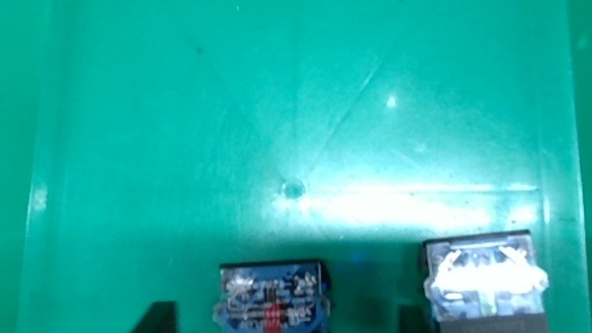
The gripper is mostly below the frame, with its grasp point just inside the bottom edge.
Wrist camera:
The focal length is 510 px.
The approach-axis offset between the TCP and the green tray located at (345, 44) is 0.051 m.
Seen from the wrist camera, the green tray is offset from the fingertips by 0.020 m to the right.
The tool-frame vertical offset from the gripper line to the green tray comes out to 0.093 m up.
